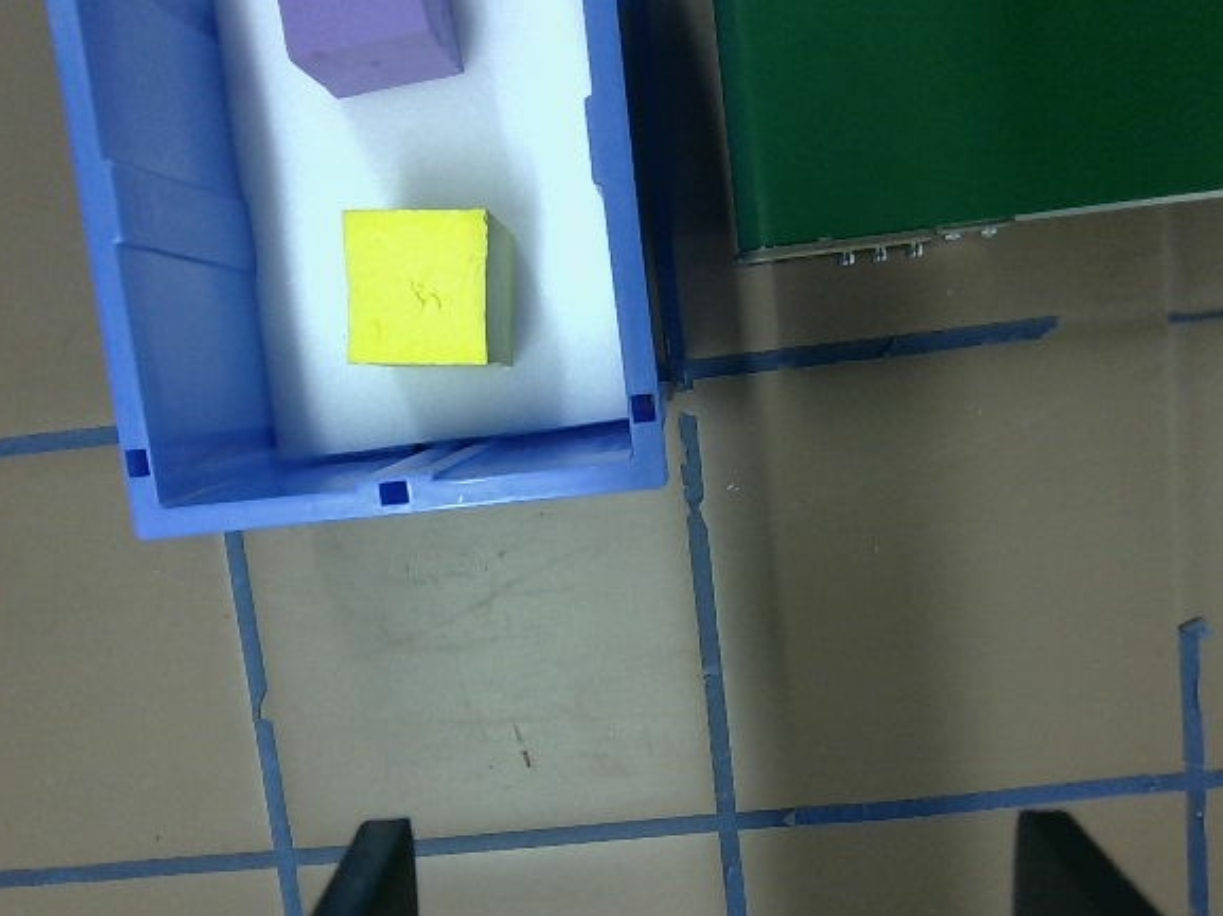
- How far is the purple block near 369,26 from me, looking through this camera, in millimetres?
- Approx. 400 mm.
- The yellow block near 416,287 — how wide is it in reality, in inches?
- Approx. 2.9 in.
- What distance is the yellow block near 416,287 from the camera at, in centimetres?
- Approx. 40.8 cm.
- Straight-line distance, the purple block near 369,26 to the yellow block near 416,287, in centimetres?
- Approx. 10.7 cm.
